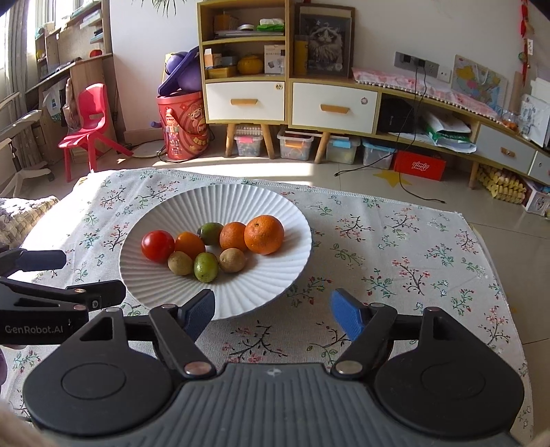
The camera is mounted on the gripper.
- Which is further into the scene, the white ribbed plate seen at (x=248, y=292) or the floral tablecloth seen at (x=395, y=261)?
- the floral tablecloth
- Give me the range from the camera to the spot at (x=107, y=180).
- about 410 mm
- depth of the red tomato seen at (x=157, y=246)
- about 246 mm
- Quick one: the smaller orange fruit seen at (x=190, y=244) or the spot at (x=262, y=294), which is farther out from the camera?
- the smaller orange fruit seen at (x=190, y=244)
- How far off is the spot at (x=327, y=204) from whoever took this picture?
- about 384 mm
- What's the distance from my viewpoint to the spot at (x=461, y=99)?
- about 839 mm
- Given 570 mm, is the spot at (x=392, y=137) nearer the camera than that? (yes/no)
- no
